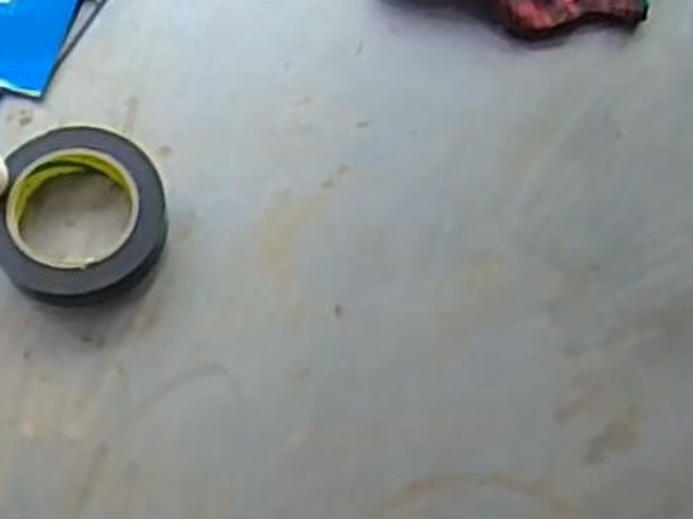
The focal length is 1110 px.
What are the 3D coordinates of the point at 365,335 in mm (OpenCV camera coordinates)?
(12, 47, 688)

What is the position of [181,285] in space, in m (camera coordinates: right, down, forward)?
(-0.104, 0.016, 0.695)

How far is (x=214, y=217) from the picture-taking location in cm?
71.1

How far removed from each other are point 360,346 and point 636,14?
1.024 feet

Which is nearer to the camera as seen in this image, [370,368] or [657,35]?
[370,368]

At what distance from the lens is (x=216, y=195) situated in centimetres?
71.6

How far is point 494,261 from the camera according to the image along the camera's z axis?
712 millimetres

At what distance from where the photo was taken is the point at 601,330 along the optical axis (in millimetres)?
704

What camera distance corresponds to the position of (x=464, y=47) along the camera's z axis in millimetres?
771

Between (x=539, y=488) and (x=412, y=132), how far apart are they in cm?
24.3

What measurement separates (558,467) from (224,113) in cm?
31.2

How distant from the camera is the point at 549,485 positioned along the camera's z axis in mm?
672

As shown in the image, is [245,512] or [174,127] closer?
[245,512]

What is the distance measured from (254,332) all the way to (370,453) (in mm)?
102

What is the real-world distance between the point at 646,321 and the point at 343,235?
0.198m

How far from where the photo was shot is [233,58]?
761 millimetres

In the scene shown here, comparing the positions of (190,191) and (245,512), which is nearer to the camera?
(245,512)

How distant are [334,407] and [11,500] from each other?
198mm

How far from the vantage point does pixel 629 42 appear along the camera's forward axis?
782mm

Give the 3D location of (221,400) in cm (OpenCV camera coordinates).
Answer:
(-7.6, 8.5, 67.1)

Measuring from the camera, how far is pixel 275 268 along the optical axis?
0.701m
